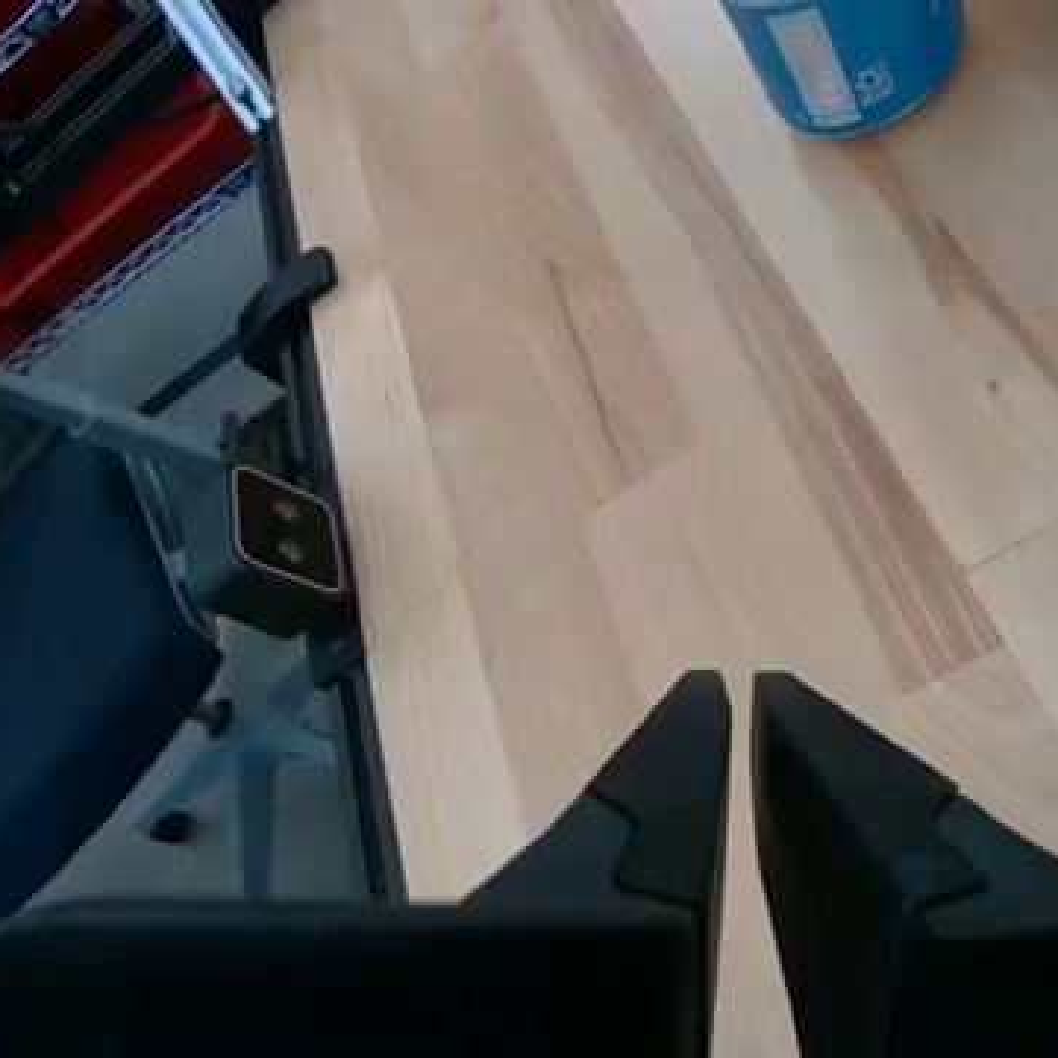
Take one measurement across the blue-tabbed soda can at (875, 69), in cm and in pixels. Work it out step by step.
Actual span ≈ 6.1 cm
Edge pixels: (756, 69), (953, 69)
Apparent span = 953 − 756 = 197 px
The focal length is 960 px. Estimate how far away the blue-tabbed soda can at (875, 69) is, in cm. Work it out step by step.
Depth = focal length × actual span / apparent span = 960 × 6.1 / 197 = 29.7 cm
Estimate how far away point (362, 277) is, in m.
0.421
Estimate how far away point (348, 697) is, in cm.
32.6
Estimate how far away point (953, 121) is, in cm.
29.6
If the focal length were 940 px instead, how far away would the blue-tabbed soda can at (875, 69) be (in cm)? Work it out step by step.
Depth = focal length × actual span / apparent span = 940 × 6.1 / 197 = 29.1 cm
